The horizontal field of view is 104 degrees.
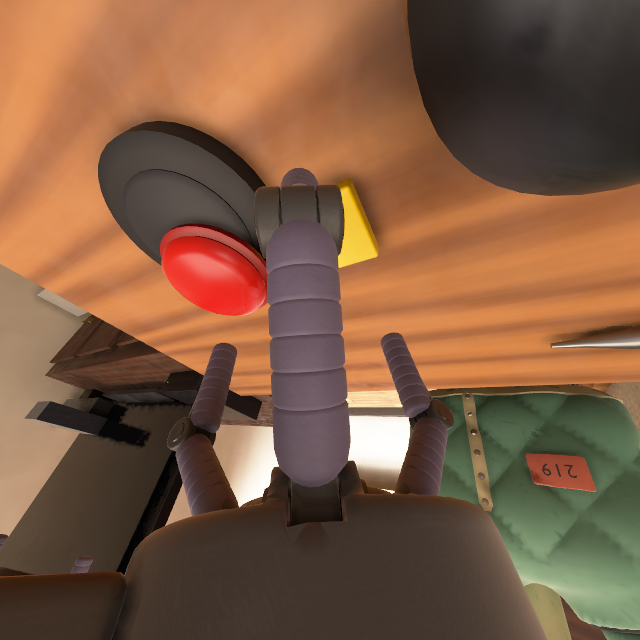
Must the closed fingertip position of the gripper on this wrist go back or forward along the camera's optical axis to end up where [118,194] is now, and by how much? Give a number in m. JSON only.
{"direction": "forward", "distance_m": 0.018}

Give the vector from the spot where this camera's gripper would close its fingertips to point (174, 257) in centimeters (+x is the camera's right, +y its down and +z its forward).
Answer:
(-8.2, -3.1, 2.0)

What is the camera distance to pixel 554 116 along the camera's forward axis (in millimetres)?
53

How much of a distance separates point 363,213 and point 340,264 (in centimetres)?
3.7

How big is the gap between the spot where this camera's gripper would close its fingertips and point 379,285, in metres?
0.088

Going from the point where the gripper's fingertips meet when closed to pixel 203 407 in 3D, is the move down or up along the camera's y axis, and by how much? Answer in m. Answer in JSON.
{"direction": "down", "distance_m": 0.048}

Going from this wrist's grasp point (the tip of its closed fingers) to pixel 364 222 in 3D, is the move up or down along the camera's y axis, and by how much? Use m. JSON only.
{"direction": "up", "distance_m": 0.050}

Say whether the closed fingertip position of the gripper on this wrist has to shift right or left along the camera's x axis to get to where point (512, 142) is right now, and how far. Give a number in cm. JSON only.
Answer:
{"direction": "right", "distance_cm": 5.4}

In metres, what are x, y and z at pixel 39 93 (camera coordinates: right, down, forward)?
(-0.146, -0.118, 0.131)

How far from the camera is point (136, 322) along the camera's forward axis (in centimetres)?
32.4

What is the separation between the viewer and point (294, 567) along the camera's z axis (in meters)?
0.032

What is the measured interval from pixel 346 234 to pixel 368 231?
1.3 cm

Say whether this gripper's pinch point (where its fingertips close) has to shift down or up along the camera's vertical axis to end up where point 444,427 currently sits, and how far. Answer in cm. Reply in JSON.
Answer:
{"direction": "down", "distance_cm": 5.5}

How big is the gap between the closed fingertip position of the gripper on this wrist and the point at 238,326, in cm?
17.9

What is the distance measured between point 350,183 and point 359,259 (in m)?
0.047

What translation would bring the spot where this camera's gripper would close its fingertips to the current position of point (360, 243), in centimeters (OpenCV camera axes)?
(3.2, -4.1, 2.4)

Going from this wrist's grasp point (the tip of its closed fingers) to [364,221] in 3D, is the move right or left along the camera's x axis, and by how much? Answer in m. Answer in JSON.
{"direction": "right", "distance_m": 0.033}

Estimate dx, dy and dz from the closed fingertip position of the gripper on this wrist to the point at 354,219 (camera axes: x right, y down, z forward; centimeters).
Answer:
(2.7, -5.1, 1.2)

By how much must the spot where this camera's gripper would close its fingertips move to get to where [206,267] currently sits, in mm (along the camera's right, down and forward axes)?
(-63, -25, 21)

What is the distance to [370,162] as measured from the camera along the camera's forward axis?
13.0 centimetres
